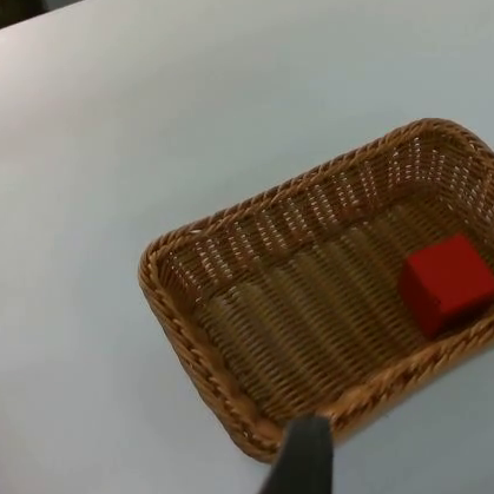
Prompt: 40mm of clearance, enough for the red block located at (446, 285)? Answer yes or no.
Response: No

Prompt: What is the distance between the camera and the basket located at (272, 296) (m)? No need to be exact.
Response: The basket located at (272, 296) sits about 0.55m away.

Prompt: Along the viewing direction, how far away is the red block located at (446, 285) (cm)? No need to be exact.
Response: It's roughly 50cm from the lens.

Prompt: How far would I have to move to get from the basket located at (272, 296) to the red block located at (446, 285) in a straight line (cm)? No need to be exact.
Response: ~13cm

